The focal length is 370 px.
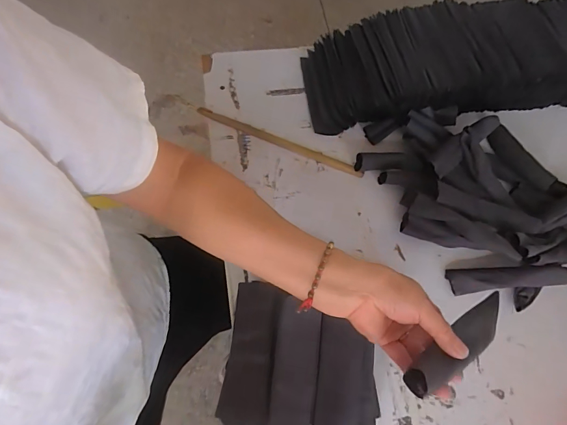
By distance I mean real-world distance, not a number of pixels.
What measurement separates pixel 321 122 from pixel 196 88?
3.930 feet

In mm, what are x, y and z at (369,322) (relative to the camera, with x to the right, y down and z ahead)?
(82, 105, 357)

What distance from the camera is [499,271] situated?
0.508 meters

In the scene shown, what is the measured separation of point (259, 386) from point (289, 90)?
44.4cm

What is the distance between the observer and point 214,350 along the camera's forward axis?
3.884 feet

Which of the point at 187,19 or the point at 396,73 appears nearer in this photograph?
the point at 396,73

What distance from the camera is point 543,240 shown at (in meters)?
0.508

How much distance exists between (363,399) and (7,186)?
38.5 centimetres

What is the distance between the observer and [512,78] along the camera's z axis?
20.88 inches

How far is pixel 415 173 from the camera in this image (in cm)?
55.1

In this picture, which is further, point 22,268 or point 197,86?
point 197,86

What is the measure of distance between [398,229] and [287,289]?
9.66 inches

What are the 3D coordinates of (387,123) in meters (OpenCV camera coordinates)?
(0.162, -0.140, 0.586)

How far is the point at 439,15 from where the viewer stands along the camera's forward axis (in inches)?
22.38

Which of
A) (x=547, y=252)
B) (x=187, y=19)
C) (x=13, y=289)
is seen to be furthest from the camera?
(x=187, y=19)

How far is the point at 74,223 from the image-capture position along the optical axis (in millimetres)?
263

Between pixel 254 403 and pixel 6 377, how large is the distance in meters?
0.244

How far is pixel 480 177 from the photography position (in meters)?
0.534

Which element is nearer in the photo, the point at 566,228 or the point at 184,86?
the point at 566,228

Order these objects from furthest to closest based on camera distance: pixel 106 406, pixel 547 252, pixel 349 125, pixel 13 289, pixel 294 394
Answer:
1. pixel 349 125
2. pixel 547 252
3. pixel 294 394
4. pixel 106 406
5. pixel 13 289

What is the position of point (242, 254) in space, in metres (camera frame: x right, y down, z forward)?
(-0.040, 0.041, 0.365)

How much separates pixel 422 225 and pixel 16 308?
45.8cm

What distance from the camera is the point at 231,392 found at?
398 mm
